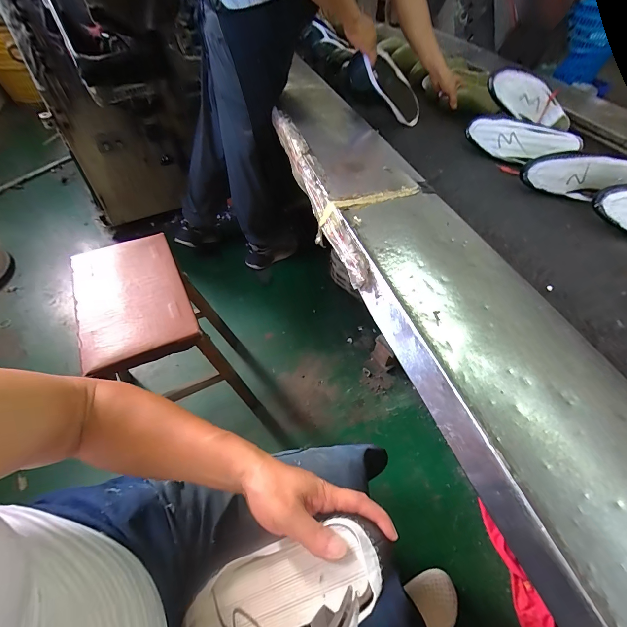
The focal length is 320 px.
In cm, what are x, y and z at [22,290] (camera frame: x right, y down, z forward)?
(-134.1, -10.8, 147.3)

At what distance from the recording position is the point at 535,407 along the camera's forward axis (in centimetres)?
38.4

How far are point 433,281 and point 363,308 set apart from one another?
0.848 m

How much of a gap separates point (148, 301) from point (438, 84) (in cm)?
116.0

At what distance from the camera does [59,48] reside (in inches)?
42.00

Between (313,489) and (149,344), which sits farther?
(149,344)

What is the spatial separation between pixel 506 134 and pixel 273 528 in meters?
1.053

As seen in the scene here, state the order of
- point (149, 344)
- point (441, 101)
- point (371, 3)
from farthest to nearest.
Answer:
point (371, 3)
point (441, 101)
point (149, 344)

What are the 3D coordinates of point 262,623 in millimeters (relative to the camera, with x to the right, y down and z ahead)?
(-48, 289, 298)

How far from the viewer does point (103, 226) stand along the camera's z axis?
172.3 cm

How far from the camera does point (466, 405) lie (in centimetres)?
37.8

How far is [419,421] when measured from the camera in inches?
42.83

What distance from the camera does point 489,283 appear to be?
0.512 m

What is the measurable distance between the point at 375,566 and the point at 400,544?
0.761 meters

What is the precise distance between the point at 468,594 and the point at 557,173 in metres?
1.057

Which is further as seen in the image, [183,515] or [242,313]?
[242,313]

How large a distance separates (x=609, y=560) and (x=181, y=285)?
79.1 centimetres

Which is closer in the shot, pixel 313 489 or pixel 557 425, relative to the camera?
pixel 313 489

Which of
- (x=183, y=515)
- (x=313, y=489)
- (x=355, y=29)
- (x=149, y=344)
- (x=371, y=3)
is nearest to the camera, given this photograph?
(x=313, y=489)

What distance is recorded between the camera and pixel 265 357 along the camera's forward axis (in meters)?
1.215

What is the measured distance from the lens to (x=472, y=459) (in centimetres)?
36.5

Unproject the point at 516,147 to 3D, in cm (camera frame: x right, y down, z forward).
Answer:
(54.8, -45.0, 86.5)

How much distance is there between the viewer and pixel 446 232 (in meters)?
0.600
